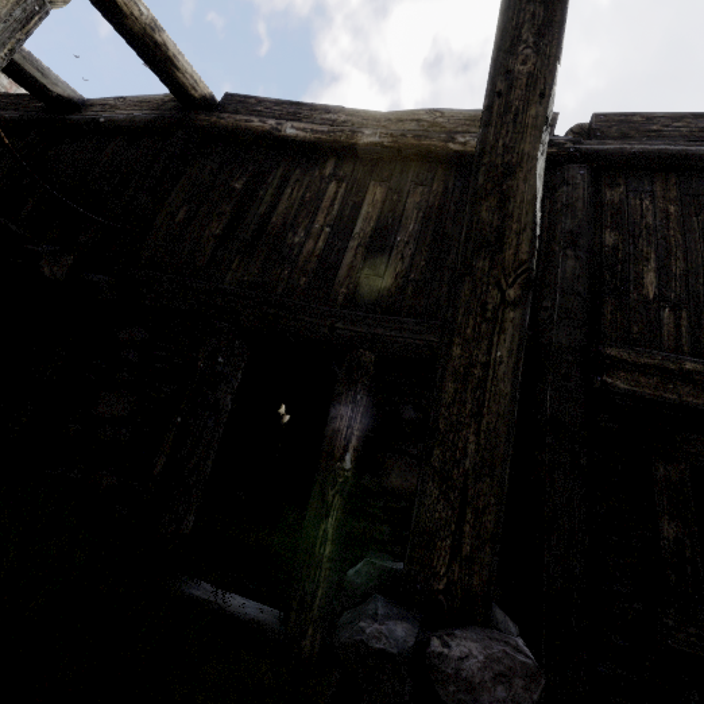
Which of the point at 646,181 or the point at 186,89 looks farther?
the point at 186,89

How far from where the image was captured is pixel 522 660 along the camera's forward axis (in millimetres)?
1240

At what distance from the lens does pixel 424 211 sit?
457cm

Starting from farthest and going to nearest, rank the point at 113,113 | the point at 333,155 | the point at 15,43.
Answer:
the point at 113,113 > the point at 333,155 > the point at 15,43

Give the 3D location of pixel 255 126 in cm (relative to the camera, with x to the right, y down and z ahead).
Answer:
(-121, -284, 535)

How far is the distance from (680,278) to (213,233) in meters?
4.67

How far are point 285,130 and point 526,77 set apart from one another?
4.18 meters

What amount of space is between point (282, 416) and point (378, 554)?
812 centimetres

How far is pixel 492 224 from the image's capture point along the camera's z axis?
1.61 m

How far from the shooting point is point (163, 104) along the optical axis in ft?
19.7

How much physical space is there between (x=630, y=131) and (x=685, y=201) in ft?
3.41

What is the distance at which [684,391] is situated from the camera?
11.0ft

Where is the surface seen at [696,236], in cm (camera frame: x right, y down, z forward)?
(319, -107, 386)

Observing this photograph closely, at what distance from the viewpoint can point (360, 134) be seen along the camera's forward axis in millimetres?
5044

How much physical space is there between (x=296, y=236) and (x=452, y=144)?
2039mm

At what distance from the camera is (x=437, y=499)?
4.66 feet

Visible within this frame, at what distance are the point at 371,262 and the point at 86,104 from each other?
538 cm

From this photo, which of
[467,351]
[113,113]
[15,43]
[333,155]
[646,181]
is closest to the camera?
[467,351]

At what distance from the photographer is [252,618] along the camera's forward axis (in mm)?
3334

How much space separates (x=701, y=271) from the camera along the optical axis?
372cm

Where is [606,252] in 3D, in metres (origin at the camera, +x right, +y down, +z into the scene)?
(2.38, -0.93, 3.93)

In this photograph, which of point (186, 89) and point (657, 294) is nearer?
point (657, 294)

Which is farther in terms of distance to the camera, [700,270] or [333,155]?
[333,155]
